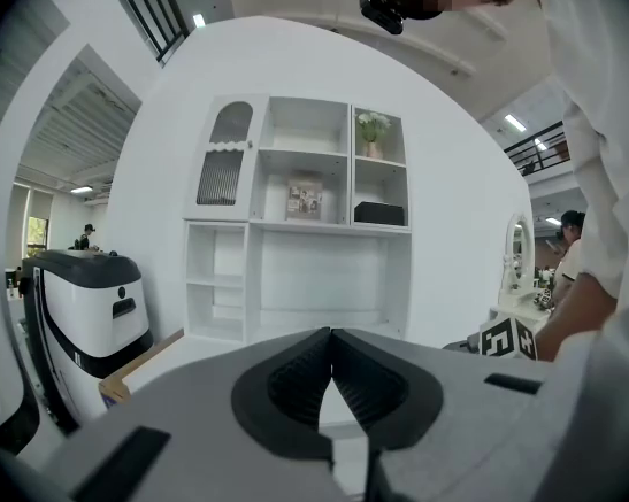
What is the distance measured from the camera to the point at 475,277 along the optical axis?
974mm

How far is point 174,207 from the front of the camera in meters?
0.850

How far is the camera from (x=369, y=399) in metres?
0.069

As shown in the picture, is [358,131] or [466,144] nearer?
[358,131]

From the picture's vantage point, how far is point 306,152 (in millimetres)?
669

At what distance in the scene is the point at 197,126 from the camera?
0.855 meters

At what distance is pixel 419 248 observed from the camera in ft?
3.064

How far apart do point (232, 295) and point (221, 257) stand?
8.36 inches

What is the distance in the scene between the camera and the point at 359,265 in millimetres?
919

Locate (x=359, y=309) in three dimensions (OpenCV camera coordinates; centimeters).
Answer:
(24.6, 32.8, 91.6)

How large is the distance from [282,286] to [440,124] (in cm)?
165.9

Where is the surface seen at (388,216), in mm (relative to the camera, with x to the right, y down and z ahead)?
(319, -150, 705)

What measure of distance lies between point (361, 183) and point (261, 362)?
99.1 centimetres

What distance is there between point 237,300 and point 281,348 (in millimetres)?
927

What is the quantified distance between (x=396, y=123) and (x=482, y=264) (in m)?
1.186

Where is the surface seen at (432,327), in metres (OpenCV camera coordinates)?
(0.767, 0.515, 0.940)

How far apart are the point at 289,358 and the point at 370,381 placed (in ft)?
0.133

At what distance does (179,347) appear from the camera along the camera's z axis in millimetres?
537

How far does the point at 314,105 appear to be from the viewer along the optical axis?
27.83 inches

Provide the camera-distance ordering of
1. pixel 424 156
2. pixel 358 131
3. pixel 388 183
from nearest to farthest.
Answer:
1. pixel 358 131
2. pixel 388 183
3. pixel 424 156

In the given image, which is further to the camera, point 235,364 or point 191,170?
point 191,170

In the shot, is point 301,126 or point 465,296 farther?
point 465,296

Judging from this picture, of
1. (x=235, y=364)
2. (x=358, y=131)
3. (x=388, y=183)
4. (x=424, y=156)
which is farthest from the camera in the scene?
(x=424, y=156)
